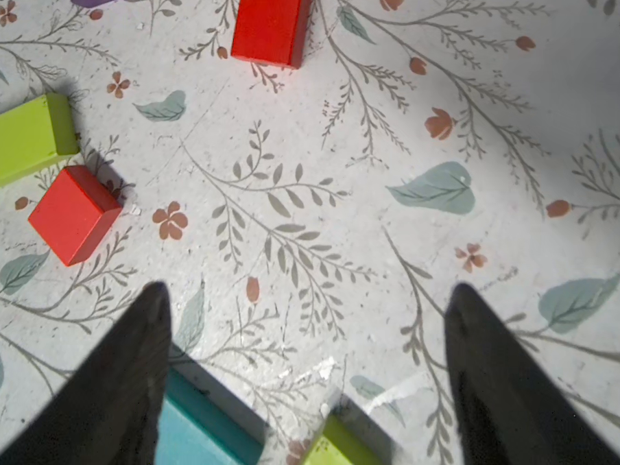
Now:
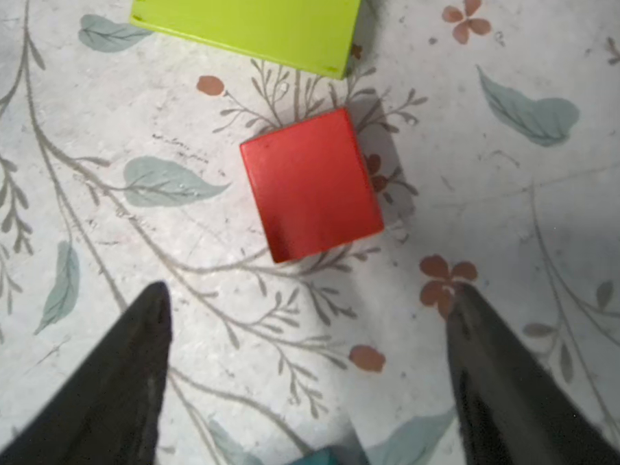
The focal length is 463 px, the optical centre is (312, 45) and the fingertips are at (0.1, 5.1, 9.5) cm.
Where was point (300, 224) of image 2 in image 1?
[77, 241]
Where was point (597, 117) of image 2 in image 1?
[192, 88]
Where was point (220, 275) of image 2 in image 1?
[66, 299]
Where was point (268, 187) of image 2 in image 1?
[51, 234]
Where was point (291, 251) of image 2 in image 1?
[79, 259]
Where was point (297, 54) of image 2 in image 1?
[34, 157]
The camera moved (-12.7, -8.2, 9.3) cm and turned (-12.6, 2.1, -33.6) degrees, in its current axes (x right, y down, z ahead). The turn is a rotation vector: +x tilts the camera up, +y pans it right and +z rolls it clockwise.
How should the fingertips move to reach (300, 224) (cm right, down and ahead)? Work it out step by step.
Same point in image 1: (77, 241)
Lens distortion: small
Without the rotation = (77, 241) rotated by (12.6, -2.1, 33.6) degrees = (24, -24)
Parallax in x = 24 - 300 = -276 px
Pixels from centre = 24 - 312 = -288 px
Depth = (focal length * move right - pixels from centre * move ahead) / parallax = (463 * (-12.7) - (-288) * 9.3) / (-276) = (-5880.1 - (-2678.4)) / (-276) = -3201.7 / (-276) = 11.6 cm
Right of the camera: about -0.3 cm
Down from the camera: about 4.2 cm
From the fingertips = (right, down, depth) - fingertips = (-0.3, 4.2, 11.6) - (0.1, 5.1, 9.5) = (-0.4, -0.9, 2.1) cm
Between the fingers? no
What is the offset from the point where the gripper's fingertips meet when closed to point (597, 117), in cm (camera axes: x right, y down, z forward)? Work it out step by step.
Same point in image 1: (192, 88)
Lens distortion: small
Without the rotation = (192, 88) rotated by (12.6, -2.1, 33.6) degrees = (198, -90)
Parallax in x = 198 - 597 = -399 px
Pixels from centre = 198 - 312 = -114 px
Depth = (focal length * move right - pixels from centre * move ahead) / parallax = (463 * (-12.7) - (-114) * 9.3) / (-399) = (-5880.1 - (-1060.2)) / (-399) = -4819.9 / (-399) = 12.1 cm
Right of the camera = (x - centre x) * depth / focal length = (597 - 312) * 12.1 / 463 = 7.4 cm
Down from the camera = (y - centre y) * depth / focal length = (117 - 45) * 12.1 / 463 = 1.9 cm
From the fingertips = (right, down, depth) - fingertips = (7.4, 1.9, 12.1) - (0.1, 5.1, 9.5) = (7.3, -3.2, 2.6) cm
Between the fingers? no
